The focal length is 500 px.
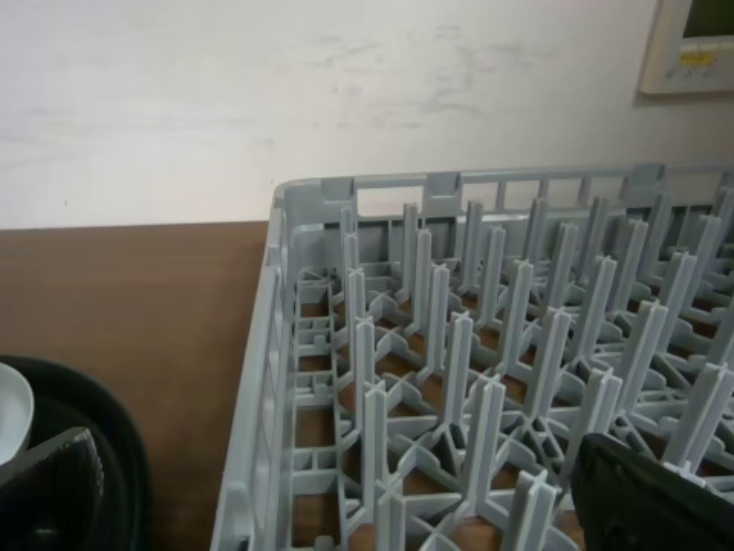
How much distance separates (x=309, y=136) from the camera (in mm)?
579

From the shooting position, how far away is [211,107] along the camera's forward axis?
1.823ft

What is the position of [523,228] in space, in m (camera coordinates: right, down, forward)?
(0.146, -0.044, 0.475)

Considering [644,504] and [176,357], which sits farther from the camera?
[176,357]

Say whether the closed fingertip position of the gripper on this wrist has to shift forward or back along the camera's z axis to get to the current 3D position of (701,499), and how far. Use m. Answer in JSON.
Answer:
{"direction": "back", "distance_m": 0.025}

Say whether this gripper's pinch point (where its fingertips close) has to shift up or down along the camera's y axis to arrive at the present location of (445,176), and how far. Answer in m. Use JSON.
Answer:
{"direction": "up", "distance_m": 0.124}

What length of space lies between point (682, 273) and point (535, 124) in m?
0.306

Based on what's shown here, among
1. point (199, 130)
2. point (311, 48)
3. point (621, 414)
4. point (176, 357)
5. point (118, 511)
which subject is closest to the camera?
point (118, 511)

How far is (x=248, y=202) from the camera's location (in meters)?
0.616

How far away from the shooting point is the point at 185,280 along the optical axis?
19.72 inches

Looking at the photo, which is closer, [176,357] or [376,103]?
[176,357]

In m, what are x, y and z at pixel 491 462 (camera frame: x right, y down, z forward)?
(0.061, 0.092, 0.248)

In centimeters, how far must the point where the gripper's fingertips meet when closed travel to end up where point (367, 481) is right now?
16.9

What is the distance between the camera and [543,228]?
44.6cm

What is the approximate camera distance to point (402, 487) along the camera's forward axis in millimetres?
274

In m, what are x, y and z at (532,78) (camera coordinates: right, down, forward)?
(0.183, -0.218, 0.561)

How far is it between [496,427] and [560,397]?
0.118 m

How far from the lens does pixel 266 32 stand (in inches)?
20.47

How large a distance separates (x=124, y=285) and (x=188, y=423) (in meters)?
0.225

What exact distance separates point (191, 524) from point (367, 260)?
0.951 ft

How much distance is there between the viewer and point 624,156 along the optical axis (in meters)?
0.612

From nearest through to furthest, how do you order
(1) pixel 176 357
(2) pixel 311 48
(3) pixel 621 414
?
(3) pixel 621 414, (1) pixel 176 357, (2) pixel 311 48

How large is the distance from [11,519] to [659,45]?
66.6 cm

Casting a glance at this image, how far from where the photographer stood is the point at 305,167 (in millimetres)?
597

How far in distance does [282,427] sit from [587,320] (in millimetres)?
220

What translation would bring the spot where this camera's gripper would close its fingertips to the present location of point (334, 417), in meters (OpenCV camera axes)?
(-0.014, 0.055, 0.219)

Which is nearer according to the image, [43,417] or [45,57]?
[43,417]
